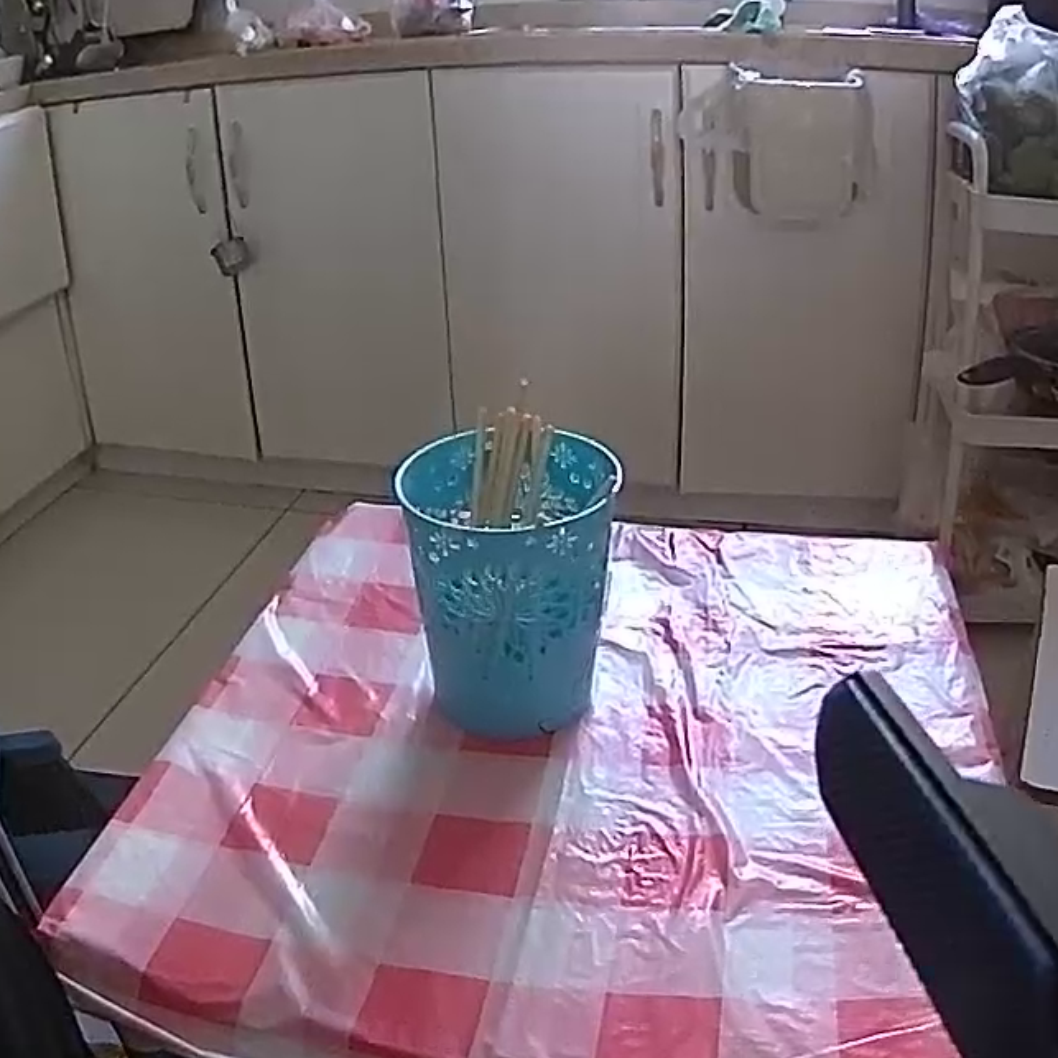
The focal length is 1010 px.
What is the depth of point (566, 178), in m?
1.475
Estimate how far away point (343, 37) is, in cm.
167.8
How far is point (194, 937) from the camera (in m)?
0.460
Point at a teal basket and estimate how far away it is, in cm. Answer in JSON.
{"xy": [512, 603], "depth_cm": 55.3}
